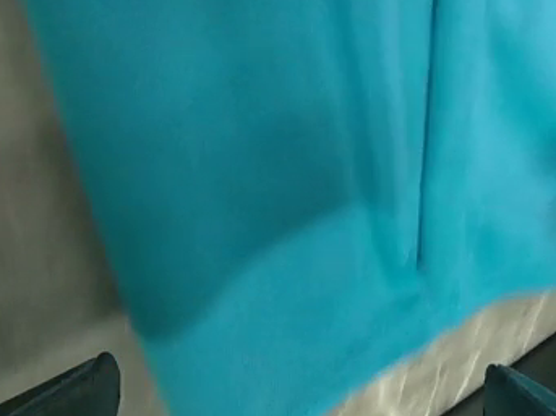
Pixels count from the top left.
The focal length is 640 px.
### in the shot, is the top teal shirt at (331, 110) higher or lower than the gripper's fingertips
higher

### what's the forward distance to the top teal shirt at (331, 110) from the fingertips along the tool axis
7.8 centimetres

